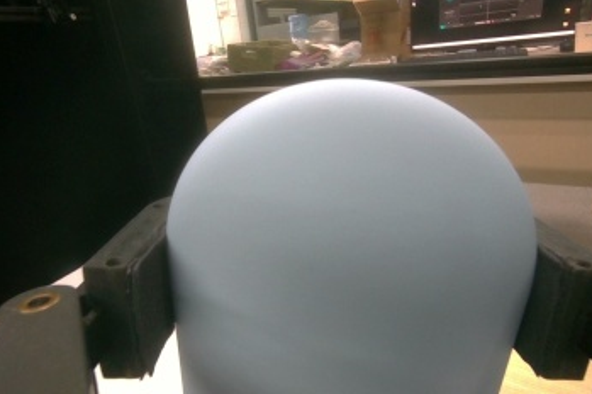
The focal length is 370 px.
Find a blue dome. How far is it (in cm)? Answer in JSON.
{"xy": [351, 242], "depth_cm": 6.5}
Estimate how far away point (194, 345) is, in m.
0.08
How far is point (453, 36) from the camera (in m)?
1.58
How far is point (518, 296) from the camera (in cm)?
7.2
